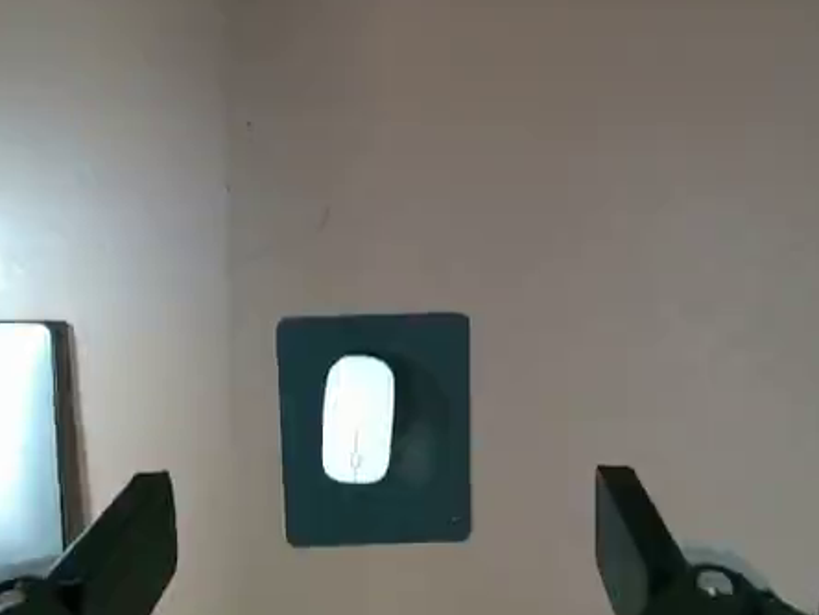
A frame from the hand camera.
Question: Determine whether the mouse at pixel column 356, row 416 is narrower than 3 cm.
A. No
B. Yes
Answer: A

